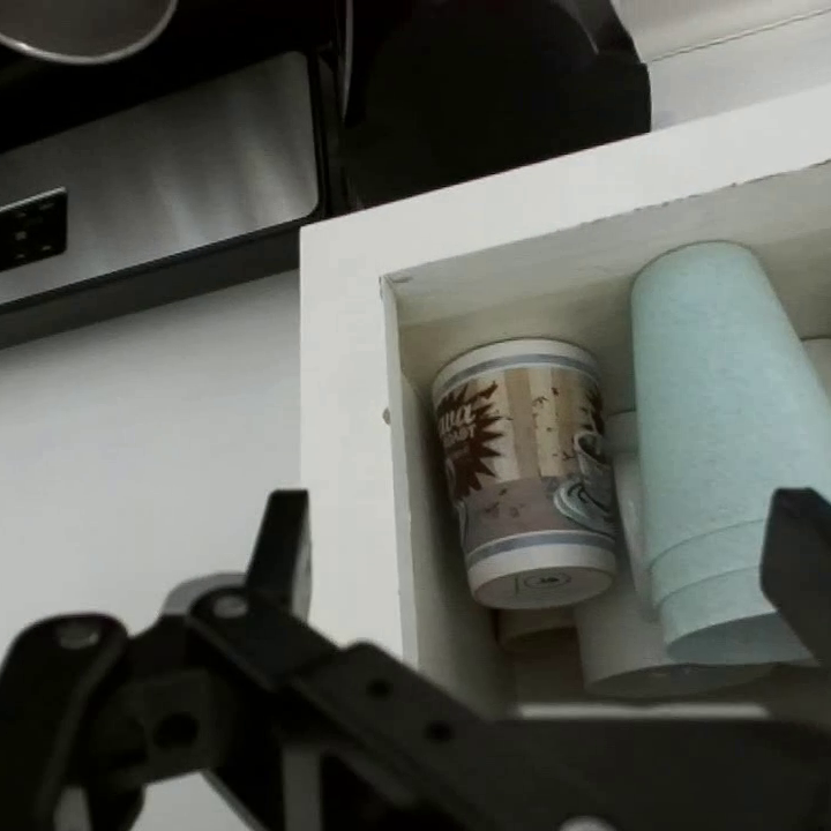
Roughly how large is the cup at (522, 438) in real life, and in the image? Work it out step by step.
Actual span ≈ 13.7 cm
Edges: (510, 340), (543, 607)
Span in pixels = √((543 - 510)² + (607 - 340)²) = 269 px
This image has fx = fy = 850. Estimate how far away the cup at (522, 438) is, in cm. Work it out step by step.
Depth = focal length · actual span / span in pixels = 850 · 13.7 / 269 = 43.3 cm
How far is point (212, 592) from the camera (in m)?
0.117
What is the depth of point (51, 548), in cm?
80.4
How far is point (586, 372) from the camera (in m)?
0.424
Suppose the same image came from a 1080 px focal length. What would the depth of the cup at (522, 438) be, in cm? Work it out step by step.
Depth = focal length · actual span / span in pixels = 1080 · 13.7 / 269 = 55.0 cm
